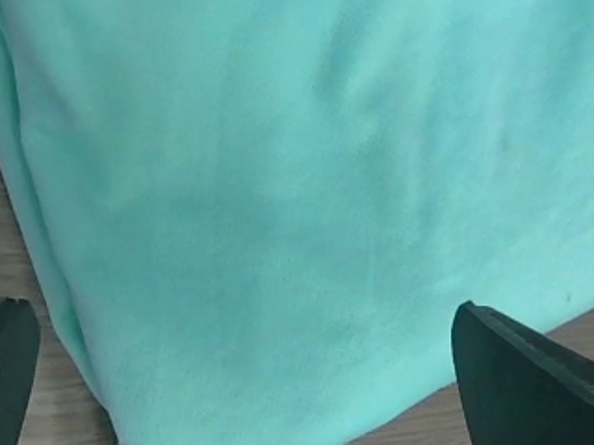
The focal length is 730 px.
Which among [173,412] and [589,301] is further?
[589,301]

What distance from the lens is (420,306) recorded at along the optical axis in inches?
8.90

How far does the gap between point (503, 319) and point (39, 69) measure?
116 millimetres

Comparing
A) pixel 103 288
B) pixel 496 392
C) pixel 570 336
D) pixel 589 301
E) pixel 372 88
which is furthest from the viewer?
pixel 570 336

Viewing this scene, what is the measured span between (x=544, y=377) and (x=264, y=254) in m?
0.107

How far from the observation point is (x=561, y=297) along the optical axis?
10.51 inches

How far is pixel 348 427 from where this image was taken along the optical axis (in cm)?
22.2

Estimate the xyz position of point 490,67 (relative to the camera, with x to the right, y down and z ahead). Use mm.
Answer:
(63, -50, 240)

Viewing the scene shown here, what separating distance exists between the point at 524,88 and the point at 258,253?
0.114 meters

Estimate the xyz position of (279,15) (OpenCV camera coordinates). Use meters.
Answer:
(-0.005, -0.055, 0.196)

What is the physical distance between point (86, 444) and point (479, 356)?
137mm

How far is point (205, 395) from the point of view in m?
0.198

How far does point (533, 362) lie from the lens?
10.9cm

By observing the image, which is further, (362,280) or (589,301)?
(589,301)

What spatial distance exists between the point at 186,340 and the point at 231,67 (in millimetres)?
73

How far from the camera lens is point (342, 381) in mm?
216

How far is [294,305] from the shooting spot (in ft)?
0.677

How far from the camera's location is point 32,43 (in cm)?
16.4

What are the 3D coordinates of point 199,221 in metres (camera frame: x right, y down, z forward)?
(-0.026, 0.000, 0.192)

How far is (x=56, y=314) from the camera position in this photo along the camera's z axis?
7.80 inches

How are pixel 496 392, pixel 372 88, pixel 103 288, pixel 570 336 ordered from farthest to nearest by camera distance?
pixel 570 336, pixel 372 88, pixel 103 288, pixel 496 392

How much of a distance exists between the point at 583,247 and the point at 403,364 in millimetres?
92
